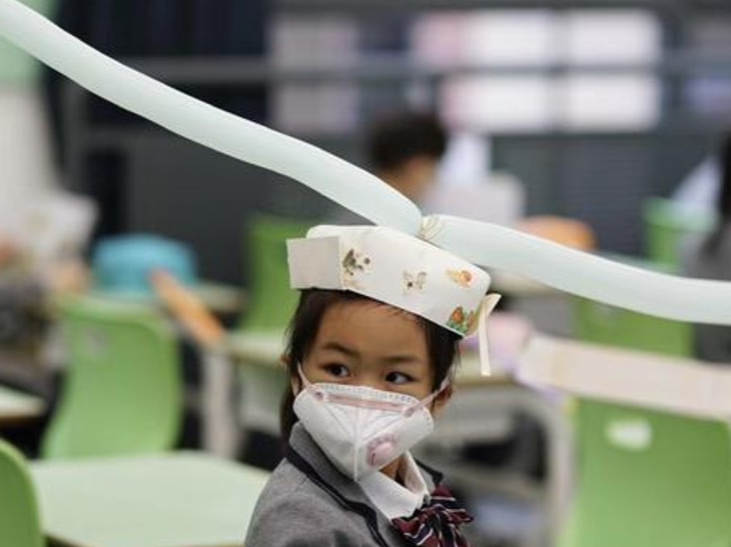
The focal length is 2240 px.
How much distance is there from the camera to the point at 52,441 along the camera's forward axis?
4427mm

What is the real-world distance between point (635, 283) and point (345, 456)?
0.35 meters

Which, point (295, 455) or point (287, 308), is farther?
point (287, 308)

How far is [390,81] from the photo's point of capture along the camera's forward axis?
26.5 feet

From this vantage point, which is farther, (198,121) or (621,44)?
(621,44)

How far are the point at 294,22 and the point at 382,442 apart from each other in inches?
258

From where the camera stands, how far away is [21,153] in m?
7.83

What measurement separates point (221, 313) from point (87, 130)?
1.35 meters

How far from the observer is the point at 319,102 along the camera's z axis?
8.48m

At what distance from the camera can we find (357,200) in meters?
2.23

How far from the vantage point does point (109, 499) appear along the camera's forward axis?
135 inches

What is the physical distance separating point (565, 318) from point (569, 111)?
7.22ft

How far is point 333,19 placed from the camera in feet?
28.6

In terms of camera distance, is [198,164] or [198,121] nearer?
[198,121]

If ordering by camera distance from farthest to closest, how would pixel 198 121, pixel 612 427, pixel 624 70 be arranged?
pixel 624 70 > pixel 612 427 > pixel 198 121

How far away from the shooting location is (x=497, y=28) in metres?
8.99

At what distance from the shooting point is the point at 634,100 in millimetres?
9130

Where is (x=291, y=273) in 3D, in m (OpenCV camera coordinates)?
(-0.07, 0.00, 2.26)

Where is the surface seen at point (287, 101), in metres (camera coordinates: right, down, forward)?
(-0.29, -0.65, 8.43)

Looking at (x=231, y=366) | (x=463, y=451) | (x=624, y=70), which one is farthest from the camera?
(x=624, y=70)

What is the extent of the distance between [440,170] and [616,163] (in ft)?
7.09

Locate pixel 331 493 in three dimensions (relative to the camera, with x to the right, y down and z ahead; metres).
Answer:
(-0.03, 0.21, 2.18)

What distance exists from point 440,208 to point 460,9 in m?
2.60
